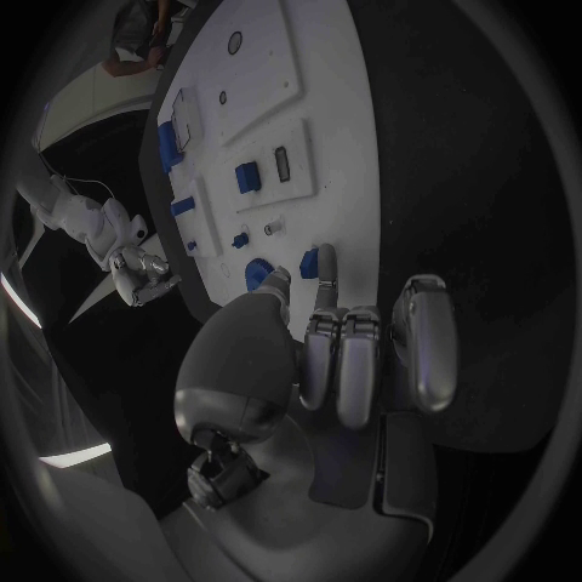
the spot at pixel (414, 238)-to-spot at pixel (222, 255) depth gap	151 mm.
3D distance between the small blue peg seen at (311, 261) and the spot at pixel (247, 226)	99 mm.
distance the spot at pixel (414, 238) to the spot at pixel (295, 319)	159 mm.
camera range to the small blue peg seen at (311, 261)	144 mm.
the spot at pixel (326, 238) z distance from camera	145 mm.
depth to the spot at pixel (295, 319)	220 mm.
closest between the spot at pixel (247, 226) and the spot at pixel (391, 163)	The spot at pixel (391, 163).
